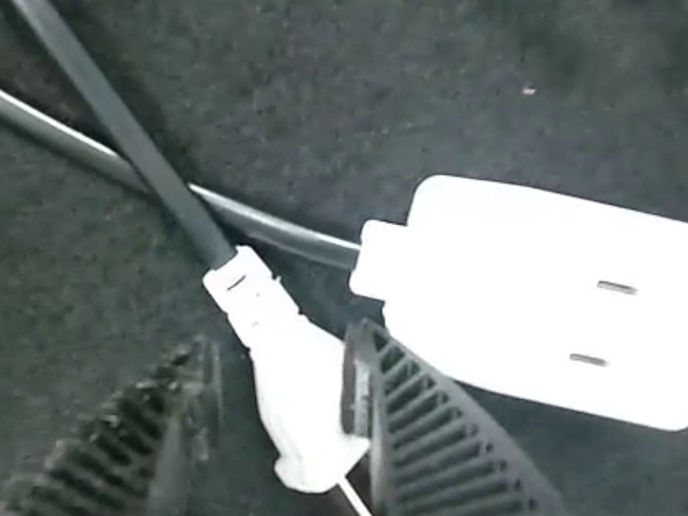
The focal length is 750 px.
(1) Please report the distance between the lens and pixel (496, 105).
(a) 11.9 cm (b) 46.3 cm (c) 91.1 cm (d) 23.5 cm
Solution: a
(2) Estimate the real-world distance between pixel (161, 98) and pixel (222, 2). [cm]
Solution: 1.7 cm
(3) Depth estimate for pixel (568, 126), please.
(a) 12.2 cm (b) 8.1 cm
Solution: a
